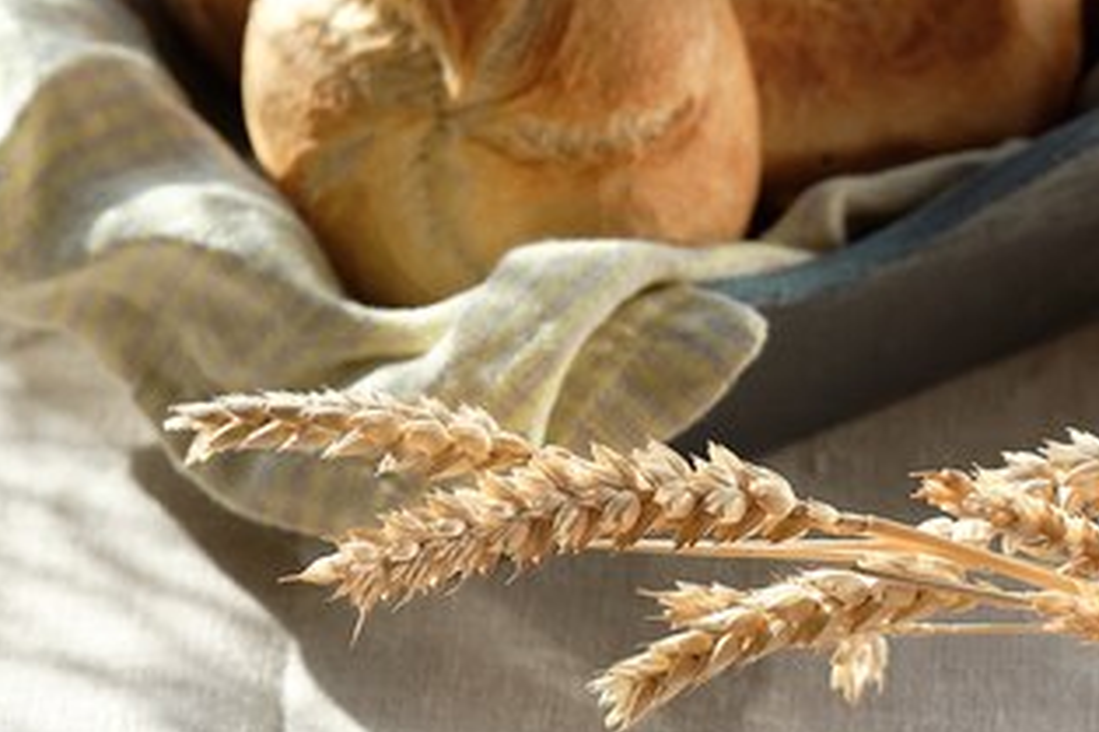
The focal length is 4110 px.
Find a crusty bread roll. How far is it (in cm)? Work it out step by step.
Pixel: (495, 61)
Edge pixels: (253, 19), (754, 103)
Span in pixels = sqrt((754 - 253)^2 + (103 - 19)^2) = 508 px
True span: about 9.5 cm
Depth = focal length * true span / span in pixels = 4110 * 9.5 / 508 = 76.9 cm
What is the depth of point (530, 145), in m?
0.769
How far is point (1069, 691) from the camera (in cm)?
75.1
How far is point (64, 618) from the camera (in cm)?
77.0
